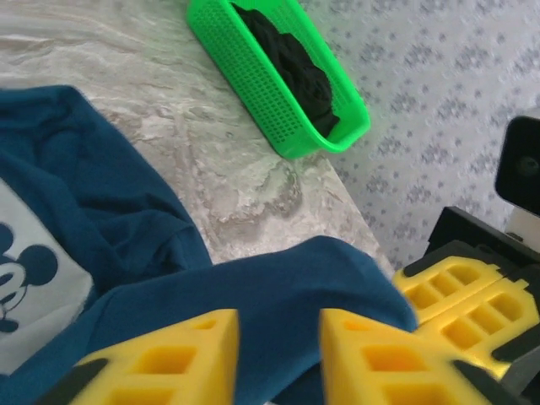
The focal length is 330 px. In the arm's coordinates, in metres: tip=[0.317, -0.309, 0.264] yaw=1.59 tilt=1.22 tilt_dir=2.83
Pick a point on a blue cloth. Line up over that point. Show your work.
Blue cloth: at (98, 197)
Spot straight below the gripper: (61, 400)
Offset right in the image ≈ -0.031 m, after correcting for the viewing angle (in raw pixels, the point is right of the landing spot)
Offset up in the image ≈ 0.162 m
Image right, in the arm's axes = (cos(yaw), sin(yaw)) = (cos(1.59), sin(1.59)) = (-0.019, 1.000)
Image up, in the arm's axes = (-sin(yaw), cos(yaw)) = (-1.000, -0.019)
Move = offset right × image right + offset up × image up = -0.031 × (-0.019, 1.000) + 0.162 × (-1.000, -0.019) = (-0.161, -0.034) m
Target = tip + move = (0.317, -0.309) + (-0.161, -0.034) = (0.156, -0.343) m
Distance to move = √((-0.161)² + (-0.034)²) = 0.165 m
Lined up already (within 0.02 m)? 0.165 ≥ 0.02, so no
